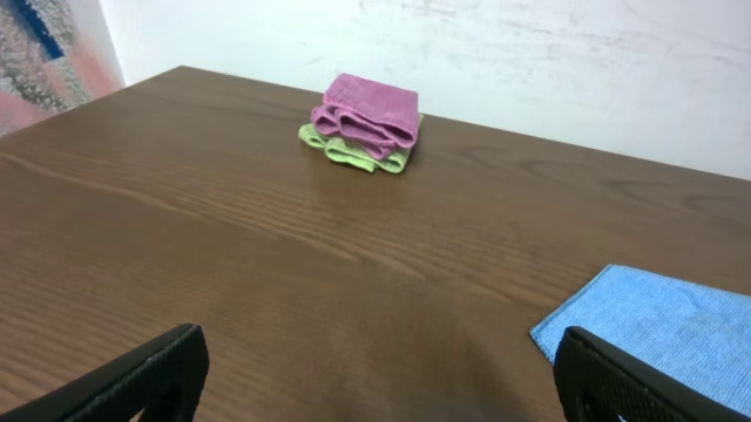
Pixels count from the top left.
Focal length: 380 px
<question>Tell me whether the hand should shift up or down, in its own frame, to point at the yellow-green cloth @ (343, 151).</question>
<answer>down</answer>
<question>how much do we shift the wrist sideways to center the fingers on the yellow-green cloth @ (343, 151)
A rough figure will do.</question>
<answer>4cm left</answer>
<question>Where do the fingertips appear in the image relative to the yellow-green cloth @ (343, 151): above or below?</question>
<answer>below</answer>
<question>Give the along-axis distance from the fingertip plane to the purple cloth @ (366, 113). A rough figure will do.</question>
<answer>36cm</answer>
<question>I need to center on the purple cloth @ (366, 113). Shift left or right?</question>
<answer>left</answer>
